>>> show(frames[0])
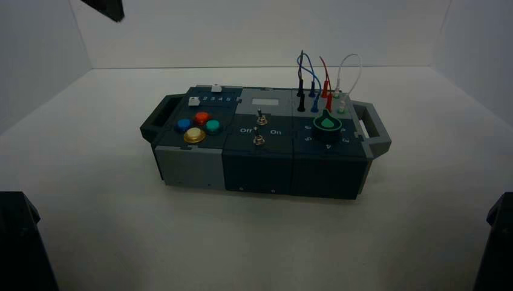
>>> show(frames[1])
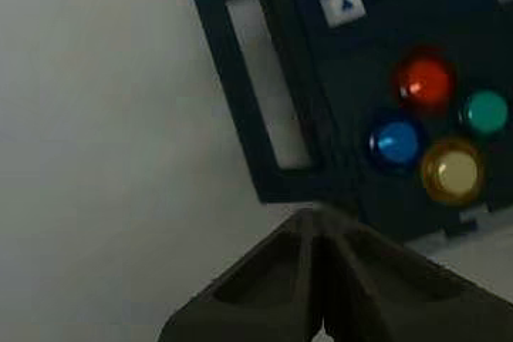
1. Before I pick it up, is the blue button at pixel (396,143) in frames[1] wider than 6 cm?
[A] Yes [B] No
B
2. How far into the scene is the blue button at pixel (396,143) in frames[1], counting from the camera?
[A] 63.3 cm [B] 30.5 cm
B
